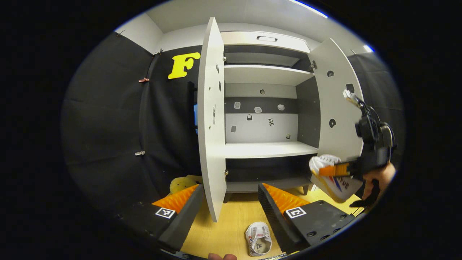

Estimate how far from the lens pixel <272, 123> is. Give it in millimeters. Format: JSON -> {"estimate_mm": 725}
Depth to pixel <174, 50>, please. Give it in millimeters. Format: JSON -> {"estimate_mm": 834}
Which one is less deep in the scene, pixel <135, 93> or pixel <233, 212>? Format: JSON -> {"estimate": "pixel <233, 212>"}
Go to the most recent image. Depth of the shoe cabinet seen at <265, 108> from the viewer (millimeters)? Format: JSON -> {"estimate_mm": 717}
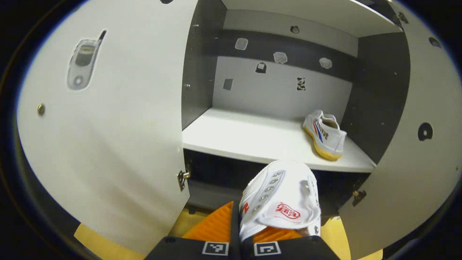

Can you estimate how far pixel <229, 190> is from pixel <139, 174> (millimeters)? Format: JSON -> {"estimate_mm": 293}
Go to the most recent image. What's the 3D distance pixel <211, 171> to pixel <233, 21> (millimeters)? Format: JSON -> {"estimate_mm": 585}
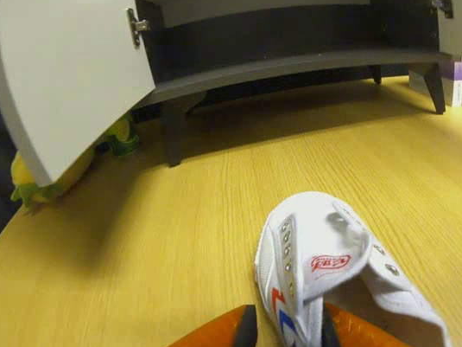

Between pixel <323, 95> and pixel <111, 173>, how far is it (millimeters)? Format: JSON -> {"estimate_mm": 464}
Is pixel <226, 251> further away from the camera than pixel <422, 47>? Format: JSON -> {"estimate": false}
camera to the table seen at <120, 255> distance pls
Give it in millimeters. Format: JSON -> {"estimate_mm": 269}
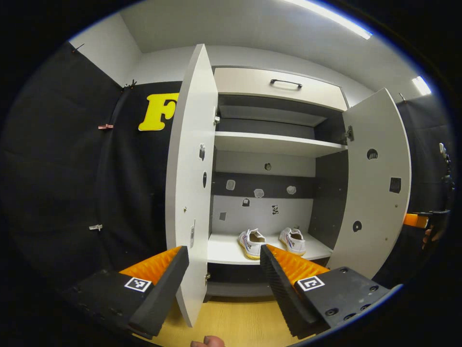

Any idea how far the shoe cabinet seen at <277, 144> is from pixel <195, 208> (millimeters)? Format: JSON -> {"estimate_mm": 393}
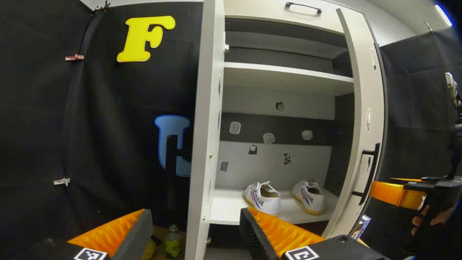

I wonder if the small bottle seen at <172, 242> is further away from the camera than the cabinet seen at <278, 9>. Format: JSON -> {"estimate": true}
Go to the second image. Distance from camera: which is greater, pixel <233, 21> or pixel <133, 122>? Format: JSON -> {"estimate": "pixel <233, 21>"}
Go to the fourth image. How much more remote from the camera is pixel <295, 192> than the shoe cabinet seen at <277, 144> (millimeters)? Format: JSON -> {"estimate_mm": 170}
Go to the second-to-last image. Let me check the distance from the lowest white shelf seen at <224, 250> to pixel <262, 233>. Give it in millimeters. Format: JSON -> {"estimate_mm": 269}
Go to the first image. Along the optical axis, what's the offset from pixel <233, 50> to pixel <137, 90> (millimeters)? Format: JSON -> {"estimate_mm": 202}
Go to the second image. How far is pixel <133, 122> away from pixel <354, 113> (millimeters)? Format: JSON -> {"estimate_mm": 567}
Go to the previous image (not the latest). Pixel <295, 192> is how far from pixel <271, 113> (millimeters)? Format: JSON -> {"estimate_mm": 430}
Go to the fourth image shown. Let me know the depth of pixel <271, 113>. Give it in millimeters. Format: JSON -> {"estimate_mm": 618}
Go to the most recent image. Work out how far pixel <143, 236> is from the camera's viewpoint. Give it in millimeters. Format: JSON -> {"estimate_mm": 109}
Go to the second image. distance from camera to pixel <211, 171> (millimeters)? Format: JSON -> {"estimate_mm": 485}
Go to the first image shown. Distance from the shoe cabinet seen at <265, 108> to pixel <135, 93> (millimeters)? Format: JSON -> {"estimate_mm": 1051}
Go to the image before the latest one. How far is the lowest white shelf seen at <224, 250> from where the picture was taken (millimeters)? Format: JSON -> {"estimate_mm": 495}
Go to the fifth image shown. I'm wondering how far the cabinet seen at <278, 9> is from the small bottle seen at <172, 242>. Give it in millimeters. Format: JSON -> {"estimate_mm": 970}
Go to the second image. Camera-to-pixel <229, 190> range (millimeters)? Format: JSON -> {"estimate_mm": 410}
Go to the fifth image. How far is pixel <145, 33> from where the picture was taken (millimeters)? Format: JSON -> {"estimate_mm": 818}
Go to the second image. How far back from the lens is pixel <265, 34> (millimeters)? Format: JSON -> {"estimate_mm": 397}
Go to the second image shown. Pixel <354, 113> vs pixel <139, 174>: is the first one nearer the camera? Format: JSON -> {"estimate": false}
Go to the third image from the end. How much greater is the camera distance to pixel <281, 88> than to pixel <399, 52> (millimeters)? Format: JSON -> {"estimate_mm": 312}
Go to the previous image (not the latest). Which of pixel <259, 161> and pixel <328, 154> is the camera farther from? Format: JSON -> {"estimate": "pixel <259, 161>"}
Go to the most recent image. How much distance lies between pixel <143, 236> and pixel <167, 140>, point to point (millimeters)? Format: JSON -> {"estimate_mm": 777}
